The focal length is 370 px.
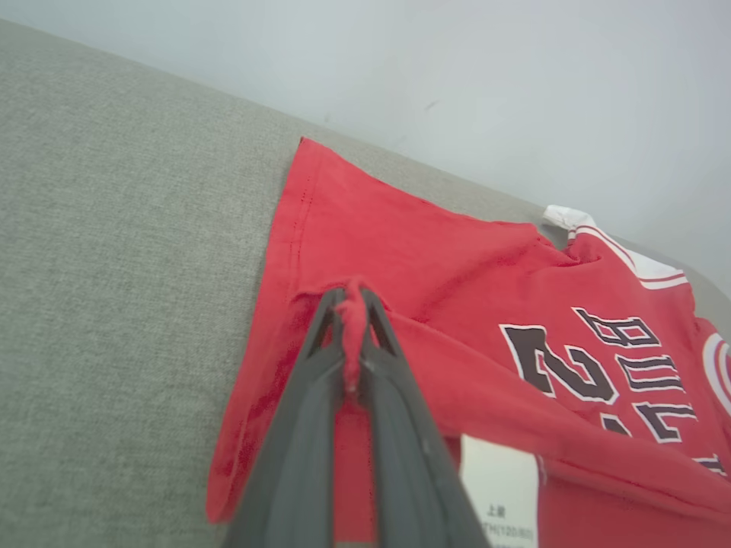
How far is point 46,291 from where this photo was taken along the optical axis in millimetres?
126

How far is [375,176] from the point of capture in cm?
29.5

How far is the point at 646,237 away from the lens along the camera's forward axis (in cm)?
70.4

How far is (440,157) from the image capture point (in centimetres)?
54.6

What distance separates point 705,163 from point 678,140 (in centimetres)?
8.2

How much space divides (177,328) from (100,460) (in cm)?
5.2

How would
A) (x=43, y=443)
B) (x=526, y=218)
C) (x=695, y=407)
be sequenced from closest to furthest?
(x=43, y=443), (x=695, y=407), (x=526, y=218)

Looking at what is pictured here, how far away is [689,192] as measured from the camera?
636mm

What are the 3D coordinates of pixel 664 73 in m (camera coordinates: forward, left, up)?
(0.490, -0.383, 0.258)

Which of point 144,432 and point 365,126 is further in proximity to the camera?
point 365,126

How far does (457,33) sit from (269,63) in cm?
21.8

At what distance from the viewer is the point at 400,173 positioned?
322mm

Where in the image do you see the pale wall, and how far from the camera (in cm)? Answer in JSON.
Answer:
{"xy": [534, 76], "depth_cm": 47.6}

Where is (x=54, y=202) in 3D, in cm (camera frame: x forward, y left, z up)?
(15.0, 13.7, 3.2)

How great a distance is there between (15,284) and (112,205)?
55 mm

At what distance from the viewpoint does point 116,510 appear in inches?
3.91

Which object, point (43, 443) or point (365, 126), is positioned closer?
point (43, 443)

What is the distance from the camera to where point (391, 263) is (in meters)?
0.22
